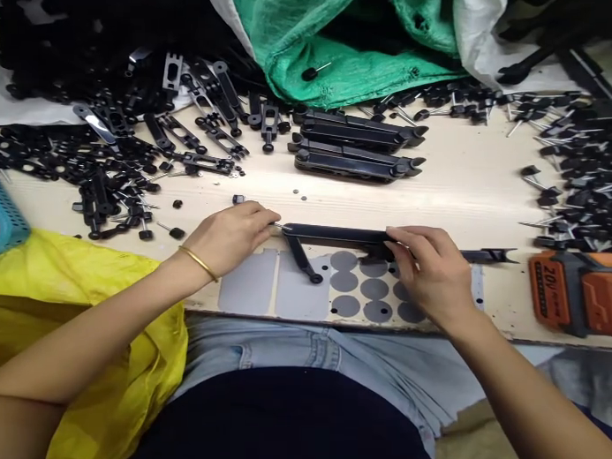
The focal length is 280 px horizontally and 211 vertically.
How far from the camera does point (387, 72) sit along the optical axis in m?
0.359

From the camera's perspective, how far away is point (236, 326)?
1.324 ft

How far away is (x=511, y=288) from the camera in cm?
37.9

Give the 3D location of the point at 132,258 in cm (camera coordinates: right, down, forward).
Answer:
(-21.9, 4.9, 32.6)

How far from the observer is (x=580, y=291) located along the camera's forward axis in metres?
0.335

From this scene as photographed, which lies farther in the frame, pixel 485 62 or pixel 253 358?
pixel 485 62

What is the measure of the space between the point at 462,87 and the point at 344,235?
0.303 metres

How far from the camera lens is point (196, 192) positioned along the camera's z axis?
357 millimetres

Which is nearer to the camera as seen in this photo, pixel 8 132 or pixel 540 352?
pixel 8 132

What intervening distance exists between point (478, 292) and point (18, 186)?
2.103 ft

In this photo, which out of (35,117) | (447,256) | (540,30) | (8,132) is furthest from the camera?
(540,30)

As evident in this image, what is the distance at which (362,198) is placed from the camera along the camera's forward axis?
1.220 feet

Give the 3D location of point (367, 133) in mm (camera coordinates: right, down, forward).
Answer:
(74, -156, 340)

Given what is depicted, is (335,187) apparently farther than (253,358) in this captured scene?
Yes

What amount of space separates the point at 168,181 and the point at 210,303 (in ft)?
0.730

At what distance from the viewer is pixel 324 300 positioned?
1.181 feet

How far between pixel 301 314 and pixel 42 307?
0.419 metres

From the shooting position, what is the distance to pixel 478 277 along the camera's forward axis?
376 millimetres

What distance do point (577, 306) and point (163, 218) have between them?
0.482 m

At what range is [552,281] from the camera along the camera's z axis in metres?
0.355

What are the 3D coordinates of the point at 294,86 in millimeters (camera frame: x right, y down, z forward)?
(-16, -249, 348)

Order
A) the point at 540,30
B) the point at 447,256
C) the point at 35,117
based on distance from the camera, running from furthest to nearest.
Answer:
the point at 540,30 → the point at 35,117 → the point at 447,256

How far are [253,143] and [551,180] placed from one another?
15.27 inches
